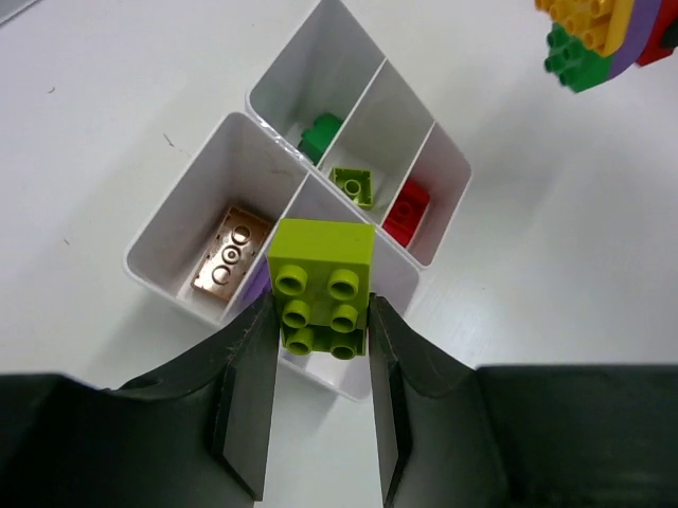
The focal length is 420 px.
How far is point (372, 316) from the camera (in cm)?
12.9
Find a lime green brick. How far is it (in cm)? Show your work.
Position in the image: (319, 259)
Edges: (272, 285), (369, 293)
Apparent size = √((369 - 272)² + (293 - 285)²) = 97 px
Actual size ≈ 3.1 cm
Depth = focal length × actual size / apparent size = 420 × 3.1 / 97 = 13.4 cm
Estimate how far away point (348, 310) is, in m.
0.135
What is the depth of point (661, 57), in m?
0.231
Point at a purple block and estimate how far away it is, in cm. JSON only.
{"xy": [629, 55], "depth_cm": 22.4}
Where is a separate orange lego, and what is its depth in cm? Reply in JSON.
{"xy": [599, 21], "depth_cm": 20.3}
